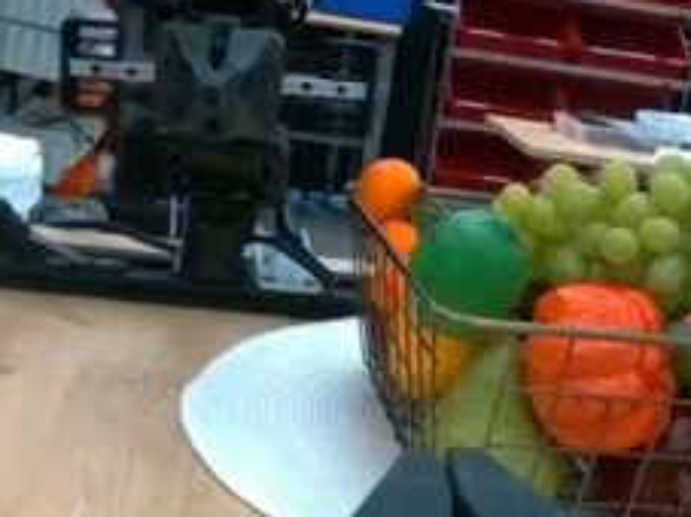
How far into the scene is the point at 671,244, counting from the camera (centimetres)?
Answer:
45.0
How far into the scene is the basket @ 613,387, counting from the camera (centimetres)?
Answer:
42.3
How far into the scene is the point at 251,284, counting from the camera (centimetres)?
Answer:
75.6
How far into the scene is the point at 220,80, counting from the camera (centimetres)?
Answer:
53.2
